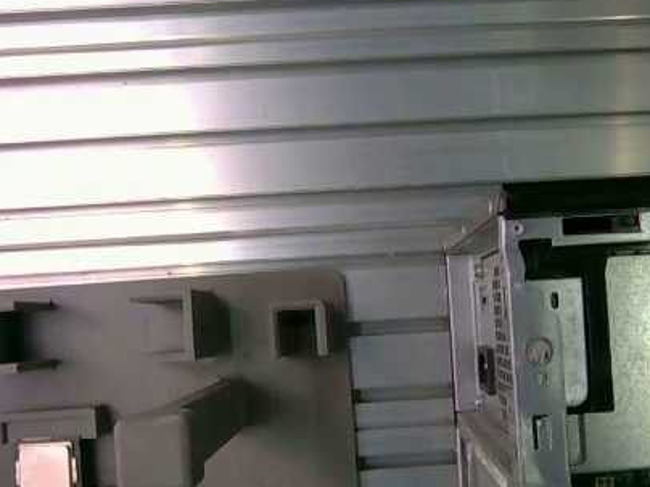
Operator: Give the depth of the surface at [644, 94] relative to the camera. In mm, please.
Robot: Roughly 382 millimetres
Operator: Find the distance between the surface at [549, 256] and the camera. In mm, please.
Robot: Roughly 208 millimetres
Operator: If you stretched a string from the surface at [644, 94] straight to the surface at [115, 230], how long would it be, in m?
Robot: Roughly 0.333 metres
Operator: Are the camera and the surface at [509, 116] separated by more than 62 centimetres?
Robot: Nope
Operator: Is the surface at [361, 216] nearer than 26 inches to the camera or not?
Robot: Yep
